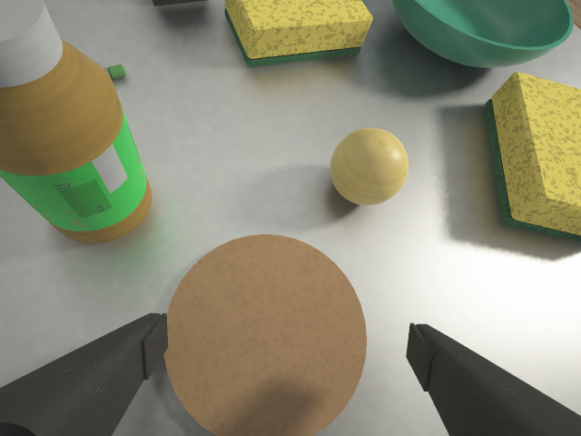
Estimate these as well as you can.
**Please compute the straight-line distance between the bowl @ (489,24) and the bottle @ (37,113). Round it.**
roughly 36 cm

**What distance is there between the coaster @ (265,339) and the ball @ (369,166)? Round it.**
roughly 10 cm

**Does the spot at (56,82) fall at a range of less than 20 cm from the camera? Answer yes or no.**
yes

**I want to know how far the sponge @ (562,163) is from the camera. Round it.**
roughly 21 cm

